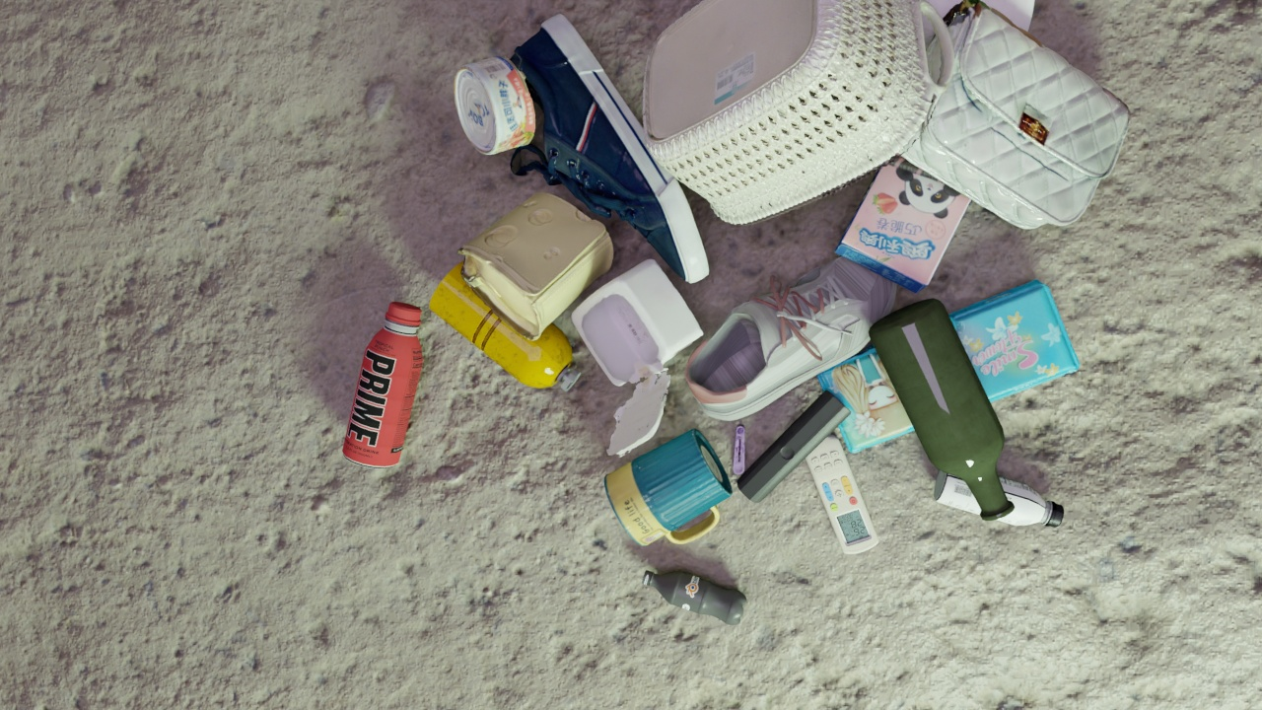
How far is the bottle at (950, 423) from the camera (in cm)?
82.8
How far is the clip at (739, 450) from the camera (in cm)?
93.3
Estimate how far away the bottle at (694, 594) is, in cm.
95.1
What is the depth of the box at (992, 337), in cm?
87.7
